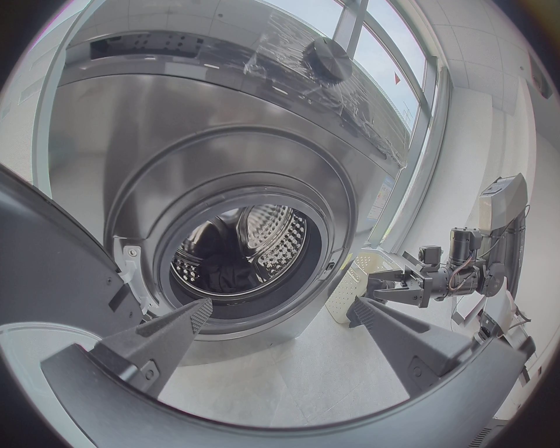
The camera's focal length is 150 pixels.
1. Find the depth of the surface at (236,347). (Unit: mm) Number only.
377
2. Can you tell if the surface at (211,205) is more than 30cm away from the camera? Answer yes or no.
No
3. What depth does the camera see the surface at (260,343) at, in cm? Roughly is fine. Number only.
44
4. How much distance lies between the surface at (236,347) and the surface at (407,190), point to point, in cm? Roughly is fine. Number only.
217
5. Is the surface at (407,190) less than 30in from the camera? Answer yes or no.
No
